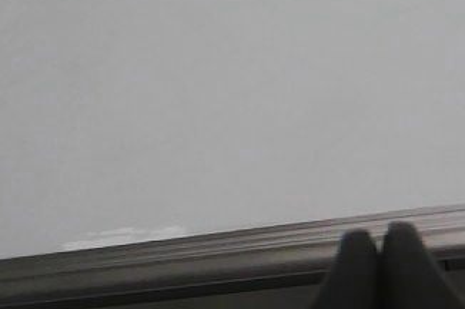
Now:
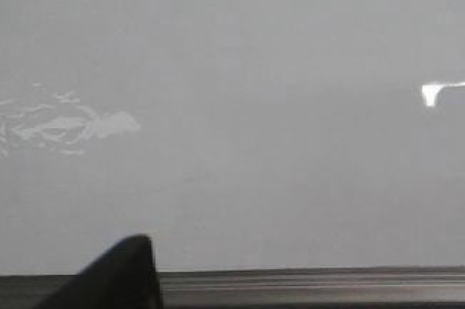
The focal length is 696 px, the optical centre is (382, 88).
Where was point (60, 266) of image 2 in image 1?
[41, 247]
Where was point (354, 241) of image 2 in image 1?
[365, 184]
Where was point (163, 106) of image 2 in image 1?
[150, 55]
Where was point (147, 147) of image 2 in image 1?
[134, 102]
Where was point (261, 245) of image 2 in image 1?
[260, 200]
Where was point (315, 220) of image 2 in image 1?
[320, 163]
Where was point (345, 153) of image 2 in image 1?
[350, 84]
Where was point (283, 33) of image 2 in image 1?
out of view
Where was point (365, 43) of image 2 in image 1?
out of view
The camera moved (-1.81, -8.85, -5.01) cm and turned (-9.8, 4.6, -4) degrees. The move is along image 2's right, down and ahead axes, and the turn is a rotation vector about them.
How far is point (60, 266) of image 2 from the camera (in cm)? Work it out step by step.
Match in image 1: (41, 247)
Lens distortion: small
Without the rotation = (41, 247) rotated by (9.8, -4.6, 4) degrees = (-29, 103)
Shift in y = 103 - 266 = -163 px
Pixels from centre = 103 - 88 = 15 px
Depth = (focal length · move down - pixels from centre · move ahead) / shift = (696 · (-8.85) - 15 · (-5.01)) / (-163) = (-6159.6 - (-75.15)) / (-163) = -6084.45 / (-163) = 37.3 cm
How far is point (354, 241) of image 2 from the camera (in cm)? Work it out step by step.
Match in image 1: (365, 184)
Lens distortion: small
Without the rotation = (365, 184) rotated by (9.8, -4.6, 4) degrees = (307, 61)
Shift in y = 61 - 241 = -180 px
Pixels from centre = 61 - 88 = -27 px
Depth = (focal length · move down - pixels from centre · move ahead) / shift = (696 · (-8.85) - (-27) · (-5.01)) / (-180) = (-6159.6 - 135.27) / (-180) = -6294.87 / (-180) = 35.0 cm
